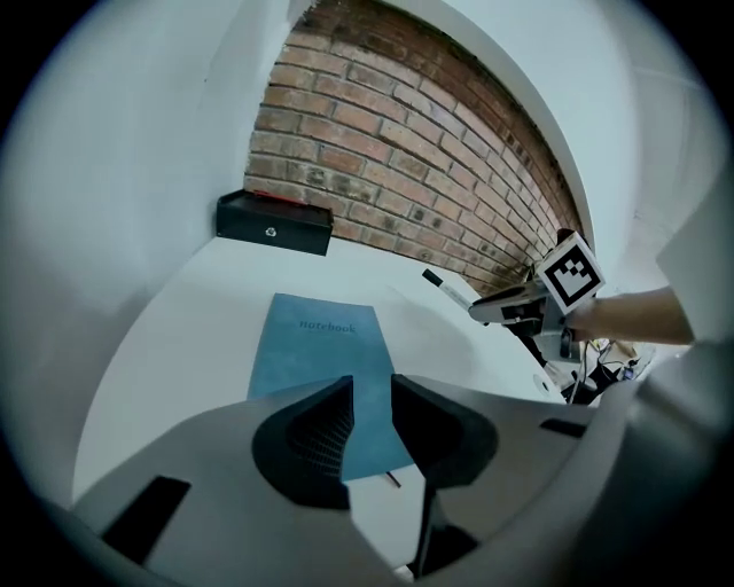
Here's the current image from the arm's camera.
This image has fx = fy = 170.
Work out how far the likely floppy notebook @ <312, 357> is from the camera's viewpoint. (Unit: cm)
Seen from the camera, the likely floppy notebook @ <312, 357> lies at a depth of 17.2 cm.
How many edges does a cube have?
Twelve
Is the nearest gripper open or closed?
Partly open
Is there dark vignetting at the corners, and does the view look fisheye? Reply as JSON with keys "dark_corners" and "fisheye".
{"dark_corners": true, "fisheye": true}
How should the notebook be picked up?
Grip an edge, keeping it flat
